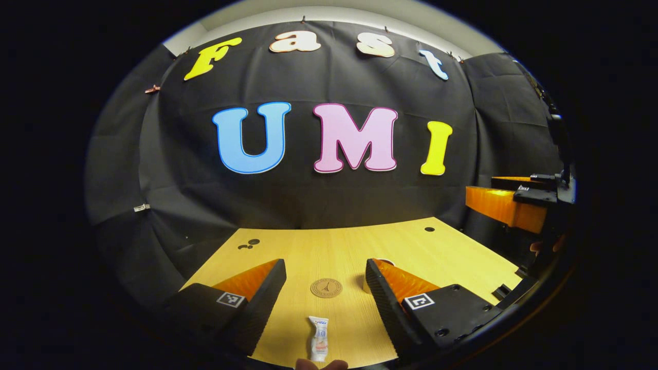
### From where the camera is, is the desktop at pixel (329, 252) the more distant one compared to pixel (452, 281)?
Yes

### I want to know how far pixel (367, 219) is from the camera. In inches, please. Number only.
29.9

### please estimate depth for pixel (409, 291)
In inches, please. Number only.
3.2

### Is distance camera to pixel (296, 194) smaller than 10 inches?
No

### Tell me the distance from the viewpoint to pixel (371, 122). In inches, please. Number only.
24.7

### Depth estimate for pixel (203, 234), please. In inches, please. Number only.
24.3

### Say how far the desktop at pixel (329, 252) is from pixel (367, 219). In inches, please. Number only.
11.1

